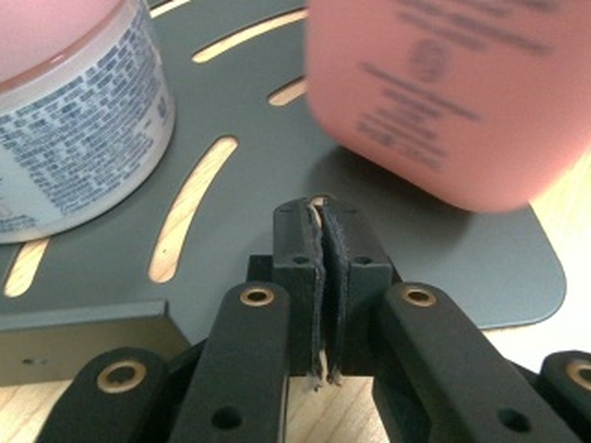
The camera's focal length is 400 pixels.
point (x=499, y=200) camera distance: 10.1 centimetres
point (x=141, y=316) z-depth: 6.7 centimetres
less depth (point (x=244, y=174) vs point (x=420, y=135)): Point (x=420, y=135)
